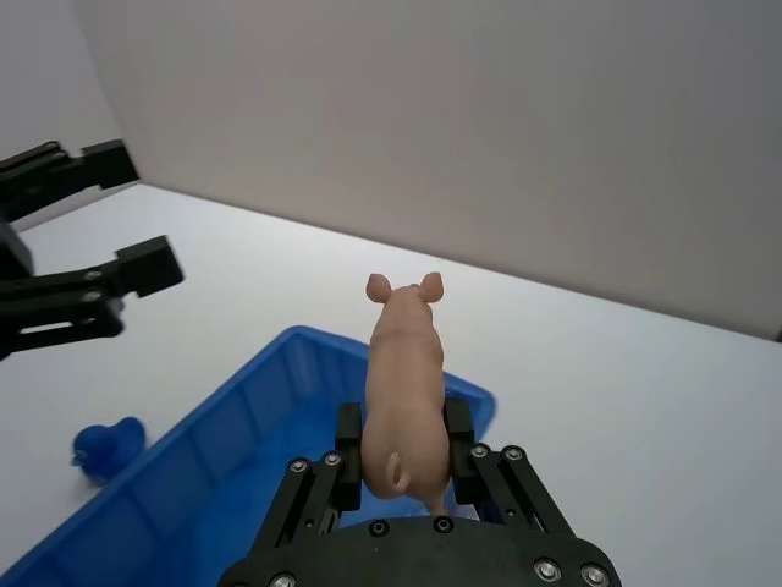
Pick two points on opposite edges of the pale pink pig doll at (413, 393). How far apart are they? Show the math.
Actual span ~ 2.7 cm
Edge pixels: (365, 393), (444, 393)
Span in the image = 444 - 365 = 79 px
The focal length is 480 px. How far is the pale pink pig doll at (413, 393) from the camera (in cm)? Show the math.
Distance = focal length * actual span / span in the image = 480 * 2.7 / 79 = 16.4 cm
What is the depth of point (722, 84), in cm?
36.6
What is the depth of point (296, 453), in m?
0.367
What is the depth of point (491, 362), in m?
0.439
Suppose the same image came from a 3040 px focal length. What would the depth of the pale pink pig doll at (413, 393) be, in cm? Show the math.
Distance = focal length * actual span / span in the image = 3040 * 2.7 / 79 = 103.9 cm
